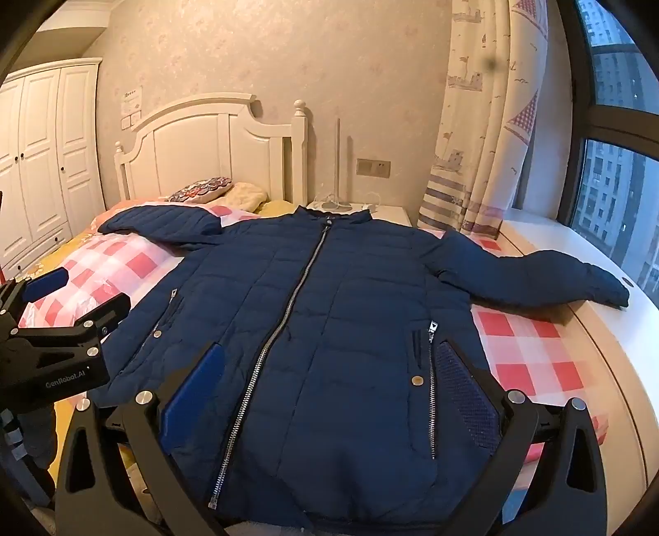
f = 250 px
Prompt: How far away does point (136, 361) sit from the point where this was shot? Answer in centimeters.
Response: About 24.4 cm.

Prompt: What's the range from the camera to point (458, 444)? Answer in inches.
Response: It's roughly 7.0 in from the lens.

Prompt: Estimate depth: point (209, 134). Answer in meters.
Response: I'd estimate 1.212 m.

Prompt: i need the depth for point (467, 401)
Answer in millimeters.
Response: Around 77 mm.

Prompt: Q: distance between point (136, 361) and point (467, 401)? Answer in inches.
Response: Roughly 13.9 in.

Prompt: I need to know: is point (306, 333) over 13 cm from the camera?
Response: yes

